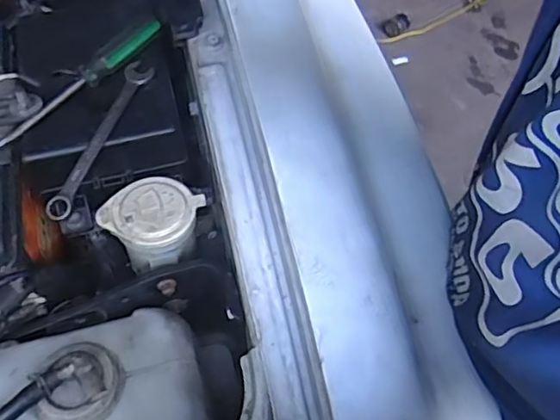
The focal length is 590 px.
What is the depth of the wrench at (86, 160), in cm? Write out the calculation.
Opposite edges: (140, 70), (50, 220)
Physical size across the line of sight ≈ 13.7 cm
Size in the image = √((140 - 50)² + (220 - 70)²) = 175 px
Distance from the camera = focal length × physical size / size in the image = 590 × 13.7 / 175 = 46.2 cm
